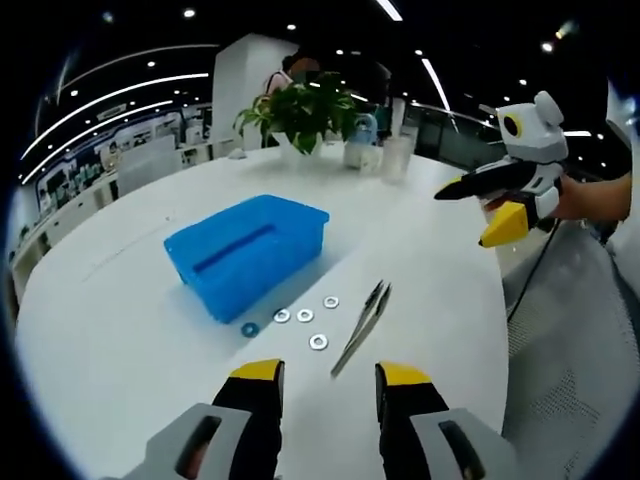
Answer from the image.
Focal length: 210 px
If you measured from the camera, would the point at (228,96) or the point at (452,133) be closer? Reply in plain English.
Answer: That's the point at (228,96).
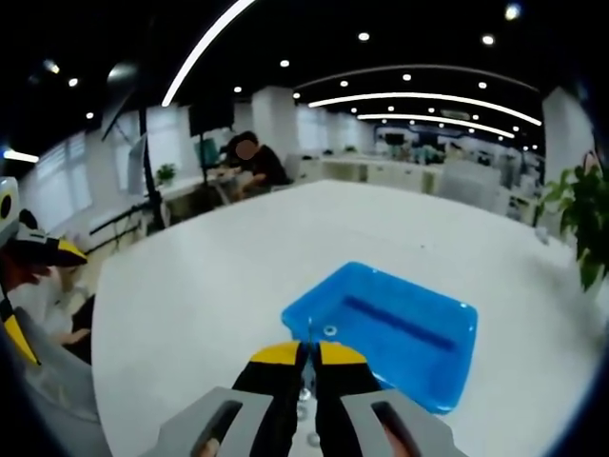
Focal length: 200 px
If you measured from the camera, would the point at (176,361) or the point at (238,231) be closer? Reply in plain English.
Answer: That's the point at (176,361).
